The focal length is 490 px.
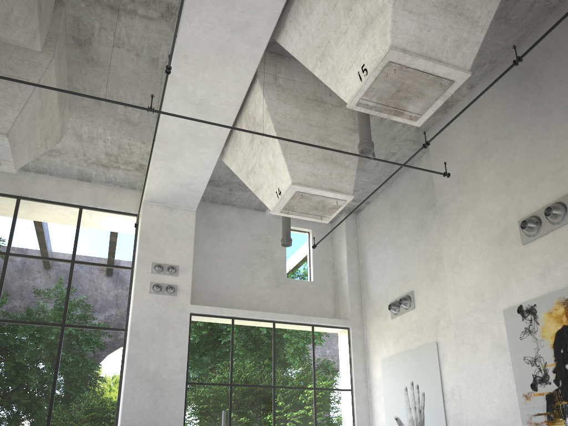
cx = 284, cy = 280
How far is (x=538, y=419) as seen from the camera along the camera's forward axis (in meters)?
7.63

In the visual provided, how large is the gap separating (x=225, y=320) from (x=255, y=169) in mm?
19346

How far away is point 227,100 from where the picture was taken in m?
9.24

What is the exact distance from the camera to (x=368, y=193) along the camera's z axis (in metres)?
14.0

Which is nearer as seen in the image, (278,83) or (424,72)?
(424,72)

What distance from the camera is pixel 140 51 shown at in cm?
906

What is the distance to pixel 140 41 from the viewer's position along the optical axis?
8.86 m

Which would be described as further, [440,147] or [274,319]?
[274,319]

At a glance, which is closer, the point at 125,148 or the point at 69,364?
the point at 125,148

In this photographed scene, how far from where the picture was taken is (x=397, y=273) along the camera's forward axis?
12.7 meters

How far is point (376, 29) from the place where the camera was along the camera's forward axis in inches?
232

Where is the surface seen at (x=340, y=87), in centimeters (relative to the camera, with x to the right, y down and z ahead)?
(78, -268, 676)

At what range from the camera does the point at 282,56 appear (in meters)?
9.17

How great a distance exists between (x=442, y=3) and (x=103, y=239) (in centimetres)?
6052

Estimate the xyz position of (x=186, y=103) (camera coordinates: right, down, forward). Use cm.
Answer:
(-187, -339, 931)

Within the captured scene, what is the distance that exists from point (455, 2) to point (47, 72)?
6.05 m

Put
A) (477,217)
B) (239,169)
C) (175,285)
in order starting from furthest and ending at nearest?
(175,285), (239,169), (477,217)

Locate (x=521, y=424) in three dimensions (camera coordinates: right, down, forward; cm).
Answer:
(387, 234, 794)

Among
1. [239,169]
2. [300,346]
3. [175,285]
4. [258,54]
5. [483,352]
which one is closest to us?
[258,54]

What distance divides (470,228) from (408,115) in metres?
3.66

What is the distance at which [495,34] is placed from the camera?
877 cm

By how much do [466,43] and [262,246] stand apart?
30.4 ft

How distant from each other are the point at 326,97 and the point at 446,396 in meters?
6.60
